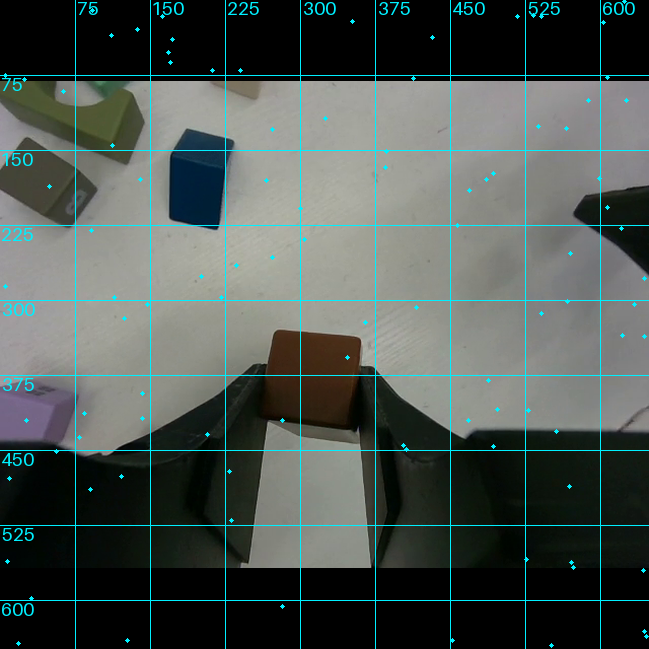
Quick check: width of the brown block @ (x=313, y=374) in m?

0.032

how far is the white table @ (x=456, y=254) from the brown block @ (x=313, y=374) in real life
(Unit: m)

0.190

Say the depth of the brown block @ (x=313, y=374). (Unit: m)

0.134

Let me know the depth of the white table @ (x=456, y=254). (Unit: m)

0.283

